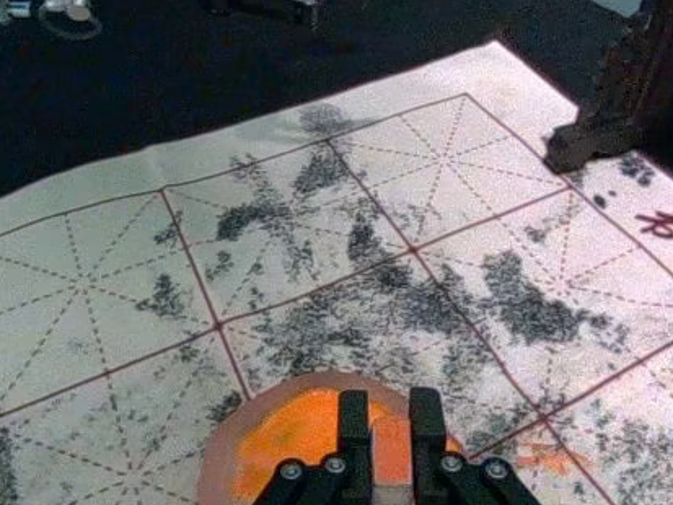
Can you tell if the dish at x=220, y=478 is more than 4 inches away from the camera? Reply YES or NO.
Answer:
YES
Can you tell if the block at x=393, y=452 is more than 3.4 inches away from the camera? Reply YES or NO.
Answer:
YES
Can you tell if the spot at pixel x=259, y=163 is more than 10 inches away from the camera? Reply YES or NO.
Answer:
YES
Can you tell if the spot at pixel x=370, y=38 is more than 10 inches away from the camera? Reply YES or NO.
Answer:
YES
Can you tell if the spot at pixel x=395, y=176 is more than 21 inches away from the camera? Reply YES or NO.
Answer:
NO
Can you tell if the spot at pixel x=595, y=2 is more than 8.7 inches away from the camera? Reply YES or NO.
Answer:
YES
